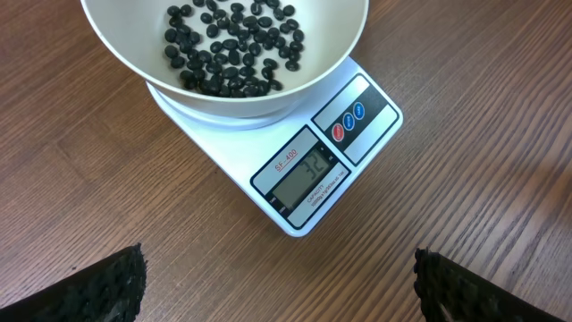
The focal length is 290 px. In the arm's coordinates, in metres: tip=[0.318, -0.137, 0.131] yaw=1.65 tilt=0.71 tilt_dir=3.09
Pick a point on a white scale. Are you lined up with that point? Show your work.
White scale: at (295, 153)
Where the gripper would land if it went straight down: (264, 247)
Gap right in the picture: about 0.022 m
Gap up in the picture: about 0.074 m
Picture right, in the arm's axes = (cos(yaw), sin(yaw)) = (cos(1.65), sin(1.65)) = (-0.079, 0.997)
Picture up, in the arm's axes = (-sin(yaw), cos(yaw)) = (-0.997, -0.079)
Move = gap right * picture right + gap up * picture up = 0.022 * (-0.079, 0.997) + 0.074 * (-0.997, -0.079) = (-0.076, 0.016) m
New position = tip + move = (0.318, -0.137) + (-0.076, 0.016) = (0.242, -0.121) m
Length of the move = sqrt((-0.076)^2 + 0.016^2) = 0.078 m
Lined up (within 0.02 m)? 0.078 >= 0.02, so no
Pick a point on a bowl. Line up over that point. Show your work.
Bowl: at (130, 21)
Where the gripper would land if it went straight down: (264, 247)
Gap right in the picture: about -0.097 m
Gap up in the picture: about 0.146 m
Picture right, in the arm's axes = (cos(yaw), sin(yaw)) = (cos(1.65), sin(1.65)) = (-0.079, 0.997)
Picture up, in the arm's axes = (-sin(yaw), cos(yaw)) = (-0.997, -0.079)
Move = gap right * picture right + gap up * picture up = -0.097 * (-0.079, 0.997) + 0.146 * (-0.997, -0.079) = (-0.138, -0.108) m
New position = tip + move = (0.318, -0.137) + (-0.138, -0.108) = (0.180, -0.245) m
Length of the move = sqrt((-0.138)^2 + (-0.108)^2) = 0.175 m
Lined up to begin with (within 0.02 m)? 0.175 >= 0.02, so no
